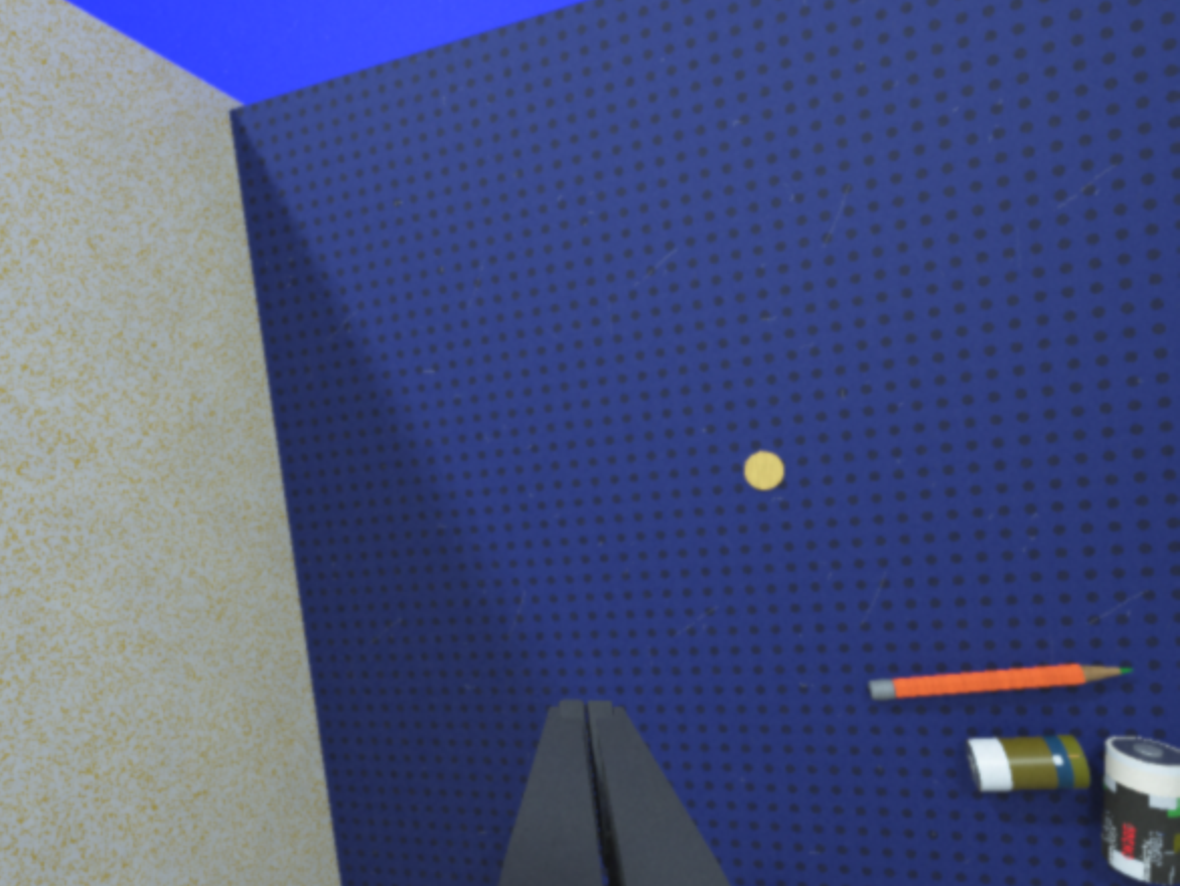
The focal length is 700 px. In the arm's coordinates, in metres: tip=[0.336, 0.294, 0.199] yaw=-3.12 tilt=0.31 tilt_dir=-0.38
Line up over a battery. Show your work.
Battery: pixel (1027, 764)
Going straight down, the gripper lands at: (688, 514)
Error right in the image ≈ 0.179 m
Error up in the image ≈ -0.120 m
Image right, in the arm's axes = (cos(yaw), sin(yaw)) = (cos(-3.12), sin(-3.12)) = (-1.000, -0.022)
Image up, in the arm's axes = (-sin(yaw), cos(yaw)) = (0.022, -1.000)
Move = error right · image right + error up · image up = 0.179 · (-1.000, -0.022) + (-0.120) · (0.022, -1.000) = (-0.182, 0.116) m
Target = tip + move = (0.336, 0.294) + (-0.182, 0.116) = (0.154, 0.410) m
Length of the move = √((-0.182)² + 0.116²) = 0.216 m
Lined up before moving (within 0.02 m)? 0.216 ≥ 0.02, so no
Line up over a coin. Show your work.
Coin: pixel (764, 470)
Going straight down, the gripper lands at: (688, 514)
Error right in the image ≈ 0.044 m
Error up in the image ≈ 0.029 m
Image right, in the arm's axes = (cos(yaw), sin(yaw)) = (cos(-3.12), sin(-3.12)) = (-1.000, -0.022)
Image up, in the arm's axes = (-sin(yaw), cos(yaw)) = (0.022, -1.000)
Move = error right · image right + error up · image up = 0.044 · (-1.000, -0.022) + 0.029 · (0.022, -1.000) = (-0.043, -0.030) m
Target = tip + move = (0.336, 0.294) + (-0.043, -0.030) = (0.293, 0.264) m
Length of the move = √((-0.043)² + (-0.030)²) = 0.052 m
Lined up before moving (within 0.02 m)? 0.052 ≥ 0.02, so no
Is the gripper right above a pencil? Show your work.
Pencil: pixel (991, 681)
Going straight down, the gripper lands at: (688, 514)
Error right in the image ≈ 0.165 m
Error up in the image ≈ -0.083 m
Image right, in the arm's axes = (cos(yaw), sin(yaw)) = (cos(-3.12), sin(-3.12)) = (-1.000, -0.022)
Image up, in the arm's axes = (-sin(yaw), cos(yaw)) = (0.022, -1.000)
Move = error right · image right + error up · image up = 0.165 · (-1.000, -0.022) + (-0.083) · (0.022, -1.000) = (-0.167, 0.079) m
Target = tip + move = (0.336, 0.294) + (-0.167, 0.079) = (0.169, 0.373) m
Length of the move = √((-0.167)² + 0.079²) = 0.185 m
Lined up (within 0.02 m)? 0.185 ≥ 0.02, so no
